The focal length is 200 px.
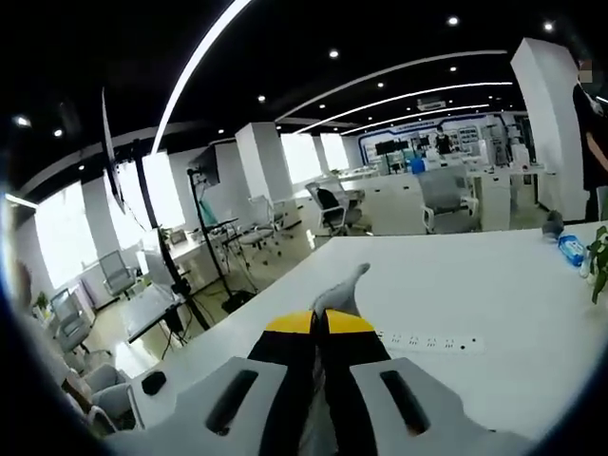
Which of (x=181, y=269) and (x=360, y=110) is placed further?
(x=360, y=110)

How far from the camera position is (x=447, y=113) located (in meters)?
4.43

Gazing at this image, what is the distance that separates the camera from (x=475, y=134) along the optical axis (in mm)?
4031

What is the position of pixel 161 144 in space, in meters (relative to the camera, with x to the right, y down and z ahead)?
(-3.531, -1.760, 3.384)

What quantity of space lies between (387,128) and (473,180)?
3884mm

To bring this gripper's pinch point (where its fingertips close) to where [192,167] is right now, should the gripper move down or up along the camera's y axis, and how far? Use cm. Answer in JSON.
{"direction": "up", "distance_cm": 57.5}

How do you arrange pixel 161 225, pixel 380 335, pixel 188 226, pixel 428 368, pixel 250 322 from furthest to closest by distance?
pixel 188 226, pixel 161 225, pixel 250 322, pixel 380 335, pixel 428 368

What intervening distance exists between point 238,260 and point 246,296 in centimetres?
144.4

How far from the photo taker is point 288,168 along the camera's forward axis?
4785mm

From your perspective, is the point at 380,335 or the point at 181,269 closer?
the point at 380,335

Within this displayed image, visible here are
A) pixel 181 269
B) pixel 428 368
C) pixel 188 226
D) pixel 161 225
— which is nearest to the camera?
pixel 428 368

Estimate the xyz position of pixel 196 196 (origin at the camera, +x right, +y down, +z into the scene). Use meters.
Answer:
(-1.067, -0.227, 1.586)

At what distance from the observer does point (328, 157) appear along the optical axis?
16.883 ft

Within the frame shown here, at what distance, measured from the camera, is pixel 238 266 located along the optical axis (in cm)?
301.2

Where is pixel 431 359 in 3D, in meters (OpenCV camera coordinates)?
(0.234, 0.276, 0.278)

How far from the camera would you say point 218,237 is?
2.07 meters

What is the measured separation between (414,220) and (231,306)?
2.33 metres

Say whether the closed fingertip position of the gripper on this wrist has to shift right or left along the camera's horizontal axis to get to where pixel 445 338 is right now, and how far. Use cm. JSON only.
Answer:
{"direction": "right", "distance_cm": 27.2}

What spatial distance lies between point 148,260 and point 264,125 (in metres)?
4.41

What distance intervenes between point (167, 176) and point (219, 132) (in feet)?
5.35

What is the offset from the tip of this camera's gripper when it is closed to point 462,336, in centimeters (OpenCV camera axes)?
(30.9, 19.5, 16.5)

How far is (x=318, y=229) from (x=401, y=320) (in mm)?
3168

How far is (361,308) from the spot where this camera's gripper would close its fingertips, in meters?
0.45

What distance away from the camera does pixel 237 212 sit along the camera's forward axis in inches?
186.95

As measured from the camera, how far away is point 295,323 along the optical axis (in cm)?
9.3

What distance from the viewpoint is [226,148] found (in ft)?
15.28
